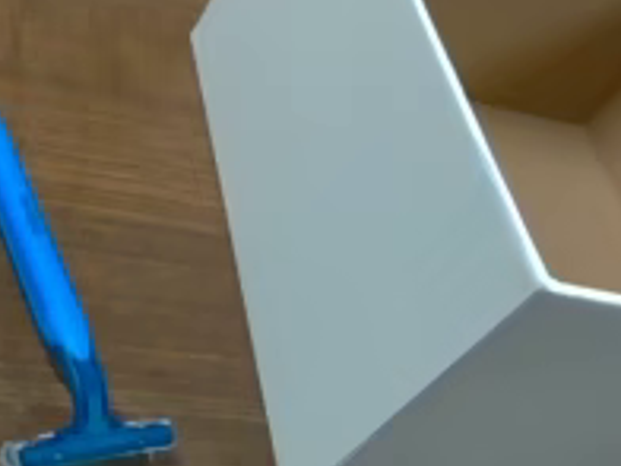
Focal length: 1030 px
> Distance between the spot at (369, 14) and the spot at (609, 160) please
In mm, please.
212 mm
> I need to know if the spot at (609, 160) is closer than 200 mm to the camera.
no
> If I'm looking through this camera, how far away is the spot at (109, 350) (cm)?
27.6 cm
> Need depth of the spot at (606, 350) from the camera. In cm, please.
22.8 cm
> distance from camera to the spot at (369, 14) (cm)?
27.1 cm
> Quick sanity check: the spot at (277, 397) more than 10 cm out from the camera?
yes
